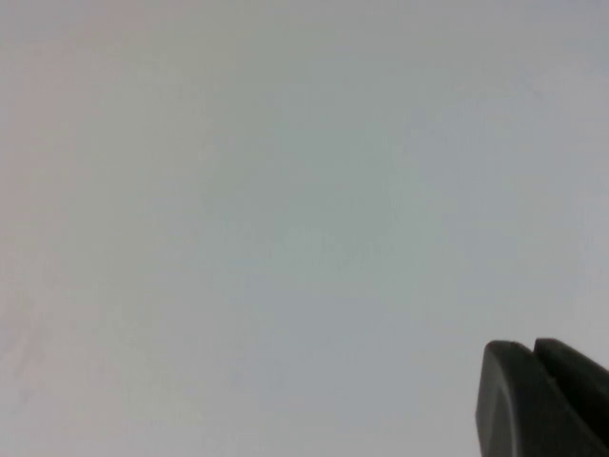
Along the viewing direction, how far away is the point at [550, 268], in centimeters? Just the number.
44
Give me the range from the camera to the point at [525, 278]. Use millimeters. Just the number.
442
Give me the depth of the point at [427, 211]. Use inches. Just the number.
18
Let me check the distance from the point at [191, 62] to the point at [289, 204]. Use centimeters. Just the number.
14
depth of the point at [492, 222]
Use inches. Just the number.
18
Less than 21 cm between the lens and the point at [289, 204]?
no
